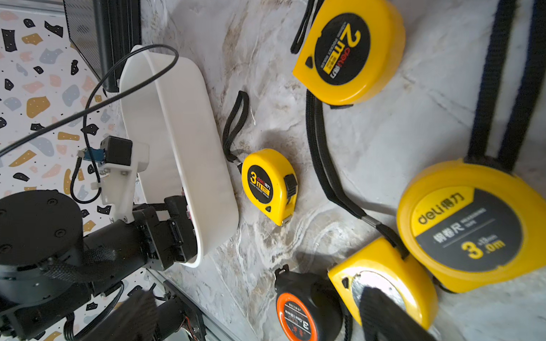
Report the depth value at the storage box seen at (188, 129). Give it in inches. Answer: Around 9.7 inches.
Report the depth value at point (319, 205). Give it in inches. Answer: Around 8.2 inches.
Report the depth value at point (280, 161). Give it in inches. Answer: Around 8.1 inches.
